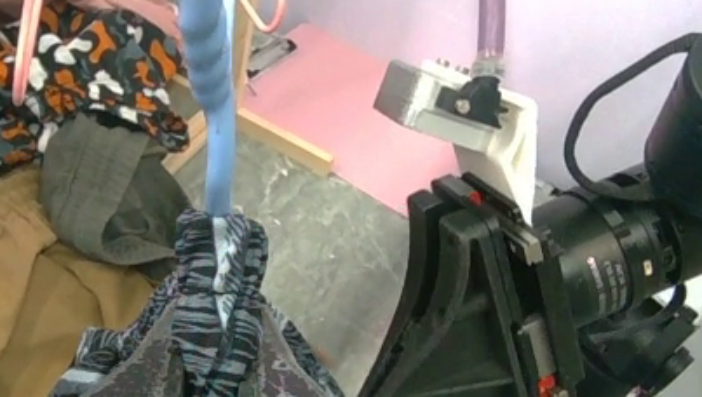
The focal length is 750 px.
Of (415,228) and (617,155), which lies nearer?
(415,228)

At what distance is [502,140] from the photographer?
0.309 m

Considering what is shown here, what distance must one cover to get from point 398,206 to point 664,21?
1.055 ft

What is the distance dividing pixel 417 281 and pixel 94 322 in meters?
0.335

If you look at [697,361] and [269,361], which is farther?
[697,361]

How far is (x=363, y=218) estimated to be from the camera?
0.801 m

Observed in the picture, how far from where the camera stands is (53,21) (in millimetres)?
737

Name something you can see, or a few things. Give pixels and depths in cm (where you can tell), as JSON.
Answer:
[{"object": "shorts", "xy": [216, 269], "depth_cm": 12.2}, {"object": "light-blue hanger", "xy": [216, 67]}]

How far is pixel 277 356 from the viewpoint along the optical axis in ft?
0.361

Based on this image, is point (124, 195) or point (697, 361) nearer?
point (124, 195)

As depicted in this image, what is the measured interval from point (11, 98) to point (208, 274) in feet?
1.925

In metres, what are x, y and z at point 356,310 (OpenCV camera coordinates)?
(0.003, 0.106, 0.712)

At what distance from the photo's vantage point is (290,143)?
83.1 cm

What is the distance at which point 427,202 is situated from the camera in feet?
1.127

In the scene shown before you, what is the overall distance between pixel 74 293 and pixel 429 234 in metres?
0.355

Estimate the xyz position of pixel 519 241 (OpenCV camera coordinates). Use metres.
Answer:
(0.065, 0.017, 0.304)

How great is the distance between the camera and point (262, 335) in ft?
0.387

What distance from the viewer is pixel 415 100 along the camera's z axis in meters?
0.301
